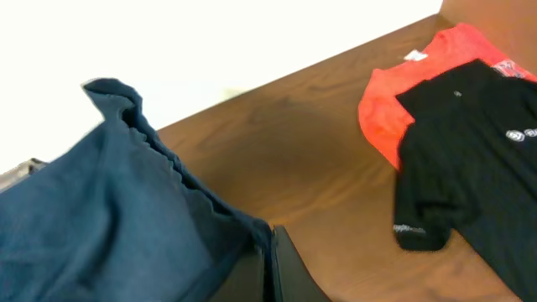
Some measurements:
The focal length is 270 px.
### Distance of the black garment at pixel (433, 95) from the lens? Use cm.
~56.0 centimeters

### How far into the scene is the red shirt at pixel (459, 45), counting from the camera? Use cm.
~60.6 centimeters

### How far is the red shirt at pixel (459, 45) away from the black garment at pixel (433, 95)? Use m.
~0.157 meters

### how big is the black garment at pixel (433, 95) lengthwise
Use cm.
~19.7 centimeters

